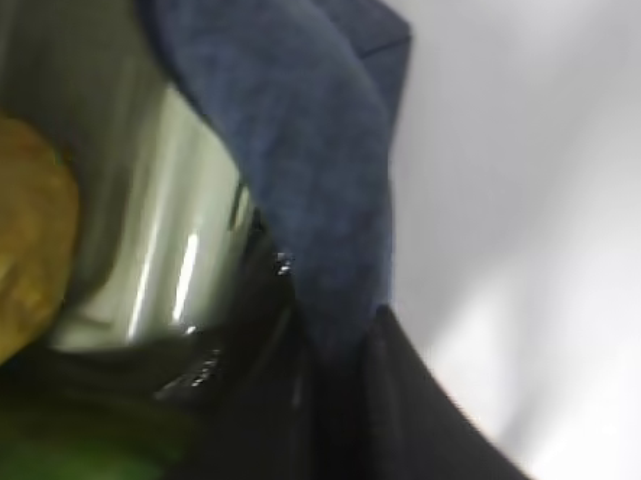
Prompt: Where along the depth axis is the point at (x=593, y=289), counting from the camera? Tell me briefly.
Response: Looks like 25.1 centimeters.

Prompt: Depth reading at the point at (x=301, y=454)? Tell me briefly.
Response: Around 8.0 centimeters.

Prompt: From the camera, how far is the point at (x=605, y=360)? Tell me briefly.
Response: It's roughly 25.3 centimeters from the lens.

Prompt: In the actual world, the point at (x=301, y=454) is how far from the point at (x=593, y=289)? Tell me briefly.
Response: The distance is about 19.7 centimeters.

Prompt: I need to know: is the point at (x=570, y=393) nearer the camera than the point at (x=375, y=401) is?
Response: no

